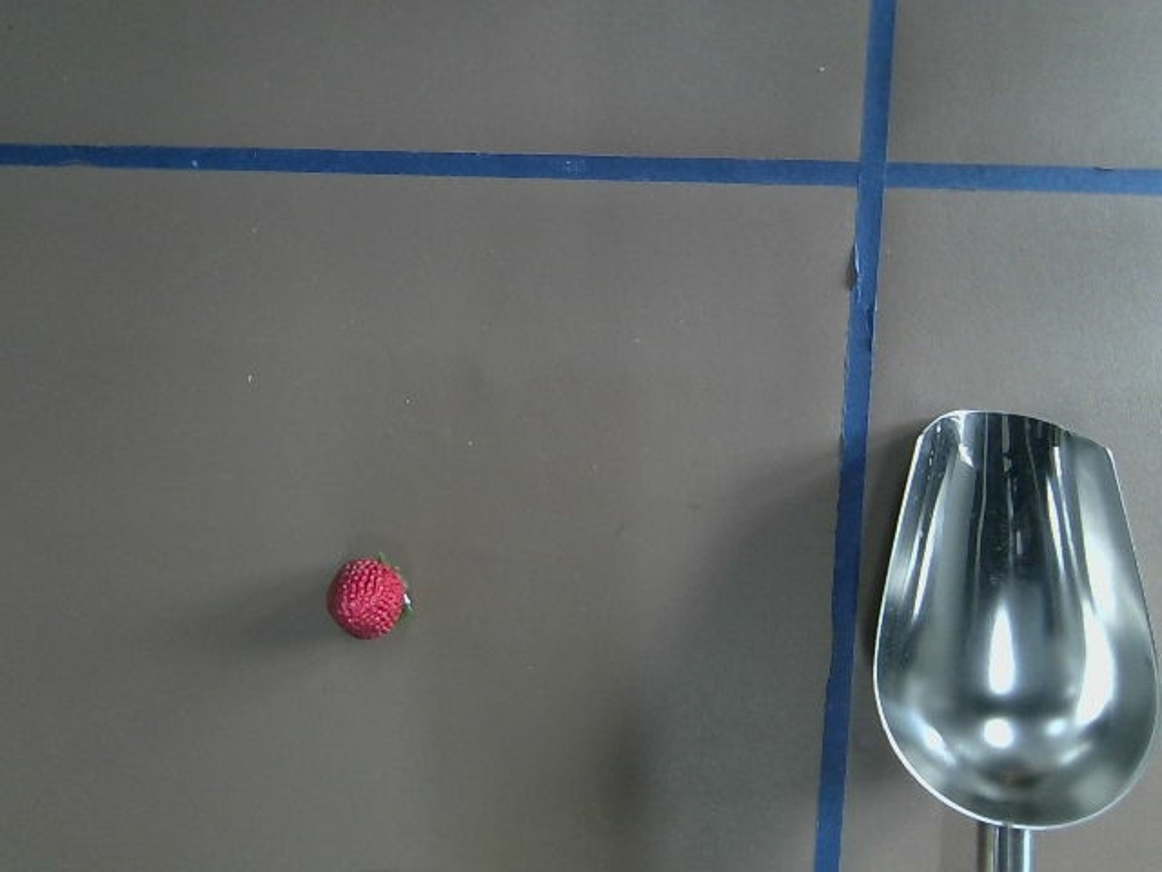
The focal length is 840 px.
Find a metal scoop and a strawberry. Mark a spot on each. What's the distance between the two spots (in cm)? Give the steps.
Metal scoop: pixel (1014, 644), depth ~ 30.9 cm
Strawberry: pixel (369, 600), depth ~ 33.3 cm
Difference in the image plane ~ 24.4 cm
Depth difference = 33.3 - 30.9 = 2.4 cm
Total distance = sqrt(difference in the image plane**2 + depth difference**2) = sqrt(24.4**2 + 2.4**2) = 24.5 cm
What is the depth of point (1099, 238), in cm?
32.6
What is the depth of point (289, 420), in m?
0.36
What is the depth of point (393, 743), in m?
0.36
